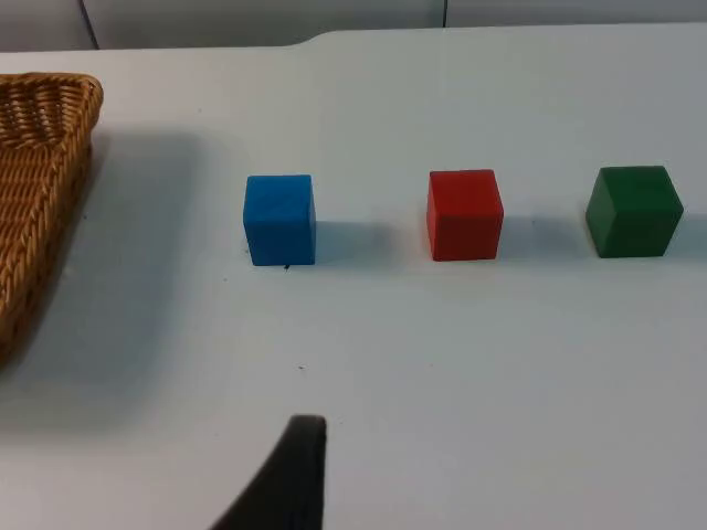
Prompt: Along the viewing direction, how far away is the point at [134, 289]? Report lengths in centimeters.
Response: Around 51.9 centimeters.

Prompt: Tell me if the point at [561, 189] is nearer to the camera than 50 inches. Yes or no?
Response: Yes.

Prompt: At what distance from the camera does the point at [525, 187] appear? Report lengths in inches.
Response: The camera is 22.7 inches from the point at [525, 187].

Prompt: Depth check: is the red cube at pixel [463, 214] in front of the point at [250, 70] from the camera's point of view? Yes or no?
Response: Yes.

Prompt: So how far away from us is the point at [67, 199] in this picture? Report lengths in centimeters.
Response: Approximately 53.6 centimeters.

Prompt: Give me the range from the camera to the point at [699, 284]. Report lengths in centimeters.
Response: Around 50.1 centimeters.

